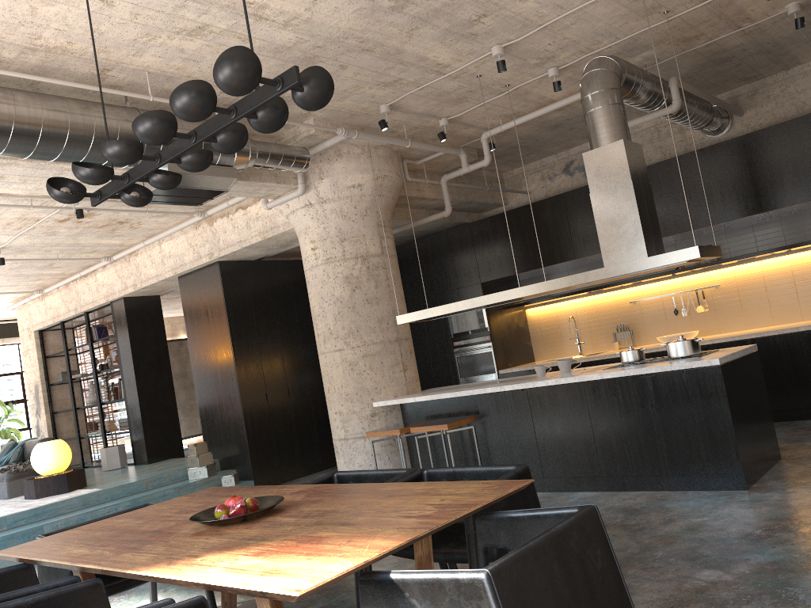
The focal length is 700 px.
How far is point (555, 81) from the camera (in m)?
6.577
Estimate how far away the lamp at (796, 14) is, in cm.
615.0
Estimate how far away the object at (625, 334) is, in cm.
929.0
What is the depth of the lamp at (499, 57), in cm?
590.4
